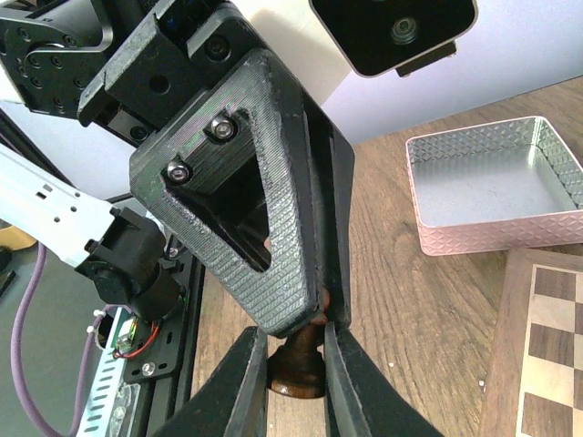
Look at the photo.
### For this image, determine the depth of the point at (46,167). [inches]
roughly 25.7 inches

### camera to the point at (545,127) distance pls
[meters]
roughly 0.441 meters

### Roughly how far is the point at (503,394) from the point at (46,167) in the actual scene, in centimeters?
roughly 76.3 centimeters

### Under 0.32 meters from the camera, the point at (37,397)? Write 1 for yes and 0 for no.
0

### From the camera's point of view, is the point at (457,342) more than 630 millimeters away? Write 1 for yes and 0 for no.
0

